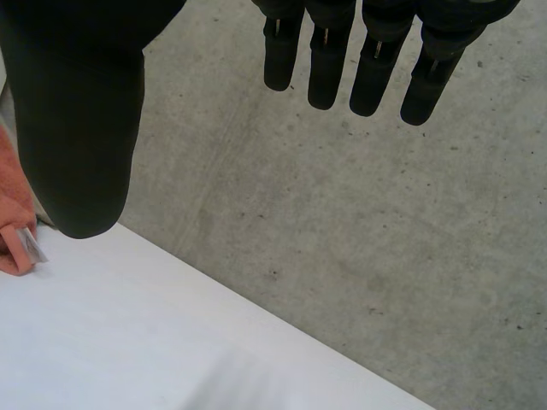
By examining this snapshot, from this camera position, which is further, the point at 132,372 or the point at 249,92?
the point at 249,92

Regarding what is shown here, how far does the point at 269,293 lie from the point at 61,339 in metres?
0.40

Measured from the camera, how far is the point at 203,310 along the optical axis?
57.1 centimetres

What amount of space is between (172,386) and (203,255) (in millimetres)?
356

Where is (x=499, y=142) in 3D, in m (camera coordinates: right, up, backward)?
(0.404, 0.106, -0.588)

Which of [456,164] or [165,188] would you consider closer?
[456,164]

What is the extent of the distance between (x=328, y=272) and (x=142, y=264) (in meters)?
0.35

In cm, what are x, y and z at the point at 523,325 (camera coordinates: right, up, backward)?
(44.7, -21.7, -59.0)

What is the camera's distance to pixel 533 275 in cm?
58.3

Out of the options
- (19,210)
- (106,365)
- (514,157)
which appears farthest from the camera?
(514,157)

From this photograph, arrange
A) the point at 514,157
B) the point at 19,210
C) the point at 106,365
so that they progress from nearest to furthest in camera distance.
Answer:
the point at 106,365
the point at 19,210
the point at 514,157

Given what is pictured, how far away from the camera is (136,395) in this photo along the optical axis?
34.3 cm

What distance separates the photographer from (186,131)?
71.9 cm

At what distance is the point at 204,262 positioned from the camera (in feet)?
2.36

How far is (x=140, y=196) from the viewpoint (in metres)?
0.75

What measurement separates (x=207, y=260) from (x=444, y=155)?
1.673 feet

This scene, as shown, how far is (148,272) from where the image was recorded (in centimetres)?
60.6

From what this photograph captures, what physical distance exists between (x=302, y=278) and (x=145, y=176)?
1.334 feet

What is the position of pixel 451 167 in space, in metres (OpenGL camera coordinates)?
(0.328, 0.062, -0.607)

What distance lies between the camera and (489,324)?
1.975 feet

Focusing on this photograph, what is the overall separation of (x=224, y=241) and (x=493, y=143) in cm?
53.9

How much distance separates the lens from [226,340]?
0.52 meters

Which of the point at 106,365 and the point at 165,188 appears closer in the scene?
the point at 106,365
